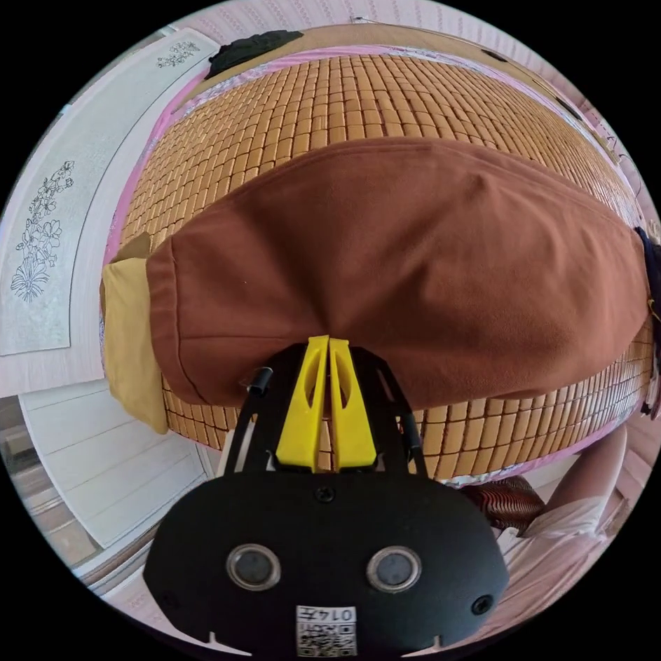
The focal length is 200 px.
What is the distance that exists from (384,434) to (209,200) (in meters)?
0.36

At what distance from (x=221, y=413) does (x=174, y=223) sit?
33.8 cm

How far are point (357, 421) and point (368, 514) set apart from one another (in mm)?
37

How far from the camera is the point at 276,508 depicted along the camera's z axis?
0.04 m

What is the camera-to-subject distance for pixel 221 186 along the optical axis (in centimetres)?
23.2

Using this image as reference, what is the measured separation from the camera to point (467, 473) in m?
0.17

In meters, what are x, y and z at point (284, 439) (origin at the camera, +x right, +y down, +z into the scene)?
(-0.017, 0.040, 0.065)

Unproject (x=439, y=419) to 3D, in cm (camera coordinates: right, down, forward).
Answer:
(11.8, 9.5, 18.1)

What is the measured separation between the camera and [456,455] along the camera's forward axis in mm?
176

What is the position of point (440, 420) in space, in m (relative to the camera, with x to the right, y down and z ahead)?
(0.120, 0.097, 0.180)

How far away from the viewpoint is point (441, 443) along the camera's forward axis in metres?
0.18

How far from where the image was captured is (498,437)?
0.17m

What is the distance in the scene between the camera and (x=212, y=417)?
0.800ft

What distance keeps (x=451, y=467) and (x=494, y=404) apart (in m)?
0.09

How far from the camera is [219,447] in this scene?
246 mm

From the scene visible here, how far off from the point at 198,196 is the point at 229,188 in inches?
2.85

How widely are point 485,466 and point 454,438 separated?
0.258ft

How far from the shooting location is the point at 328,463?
0.682ft
